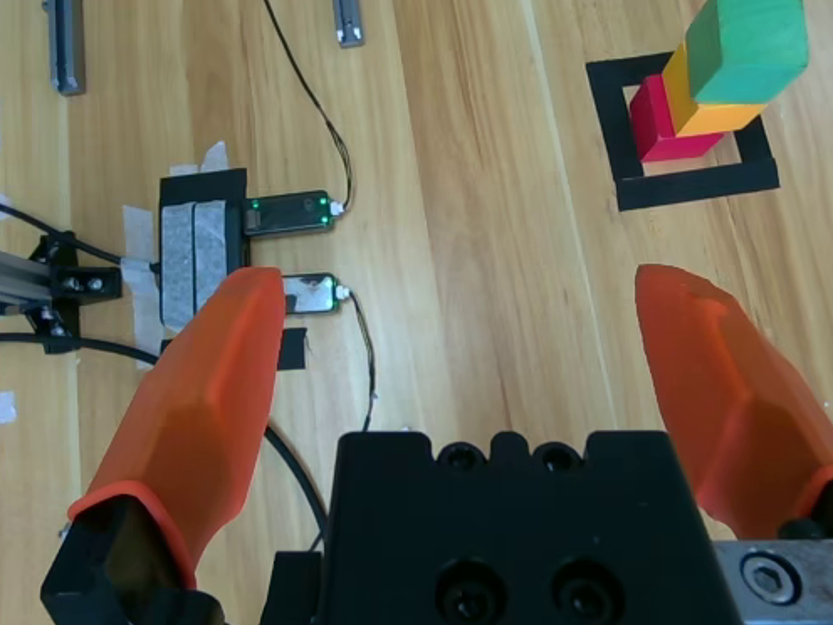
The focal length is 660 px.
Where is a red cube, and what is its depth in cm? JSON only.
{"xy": [649, 111], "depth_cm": 38.5}
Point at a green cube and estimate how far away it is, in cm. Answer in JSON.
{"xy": [746, 41], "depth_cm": 29.1}
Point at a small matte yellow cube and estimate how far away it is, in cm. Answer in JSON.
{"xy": [694, 120], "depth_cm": 34.8}
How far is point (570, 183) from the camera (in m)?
0.41
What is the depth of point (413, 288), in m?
0.40
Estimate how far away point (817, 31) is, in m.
0.43
